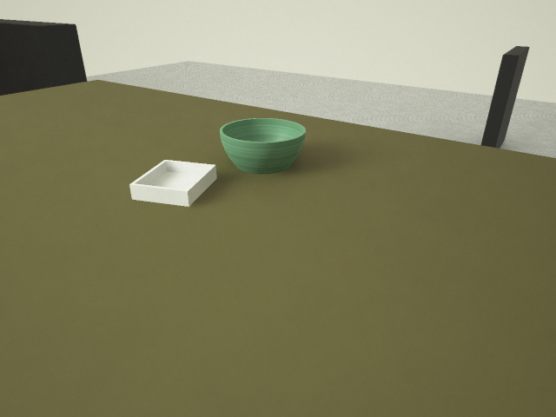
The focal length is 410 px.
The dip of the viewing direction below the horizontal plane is 27°.
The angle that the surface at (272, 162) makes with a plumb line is 25°.
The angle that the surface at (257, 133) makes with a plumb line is 18°.
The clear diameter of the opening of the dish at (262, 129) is 10.6 cm.
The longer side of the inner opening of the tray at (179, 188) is 7.3 cm.
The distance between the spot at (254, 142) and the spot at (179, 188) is 10.5 cm.
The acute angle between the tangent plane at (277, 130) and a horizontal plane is 76°.
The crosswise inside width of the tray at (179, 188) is 6.2 cm.
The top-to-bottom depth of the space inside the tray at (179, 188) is 1.4 cm.
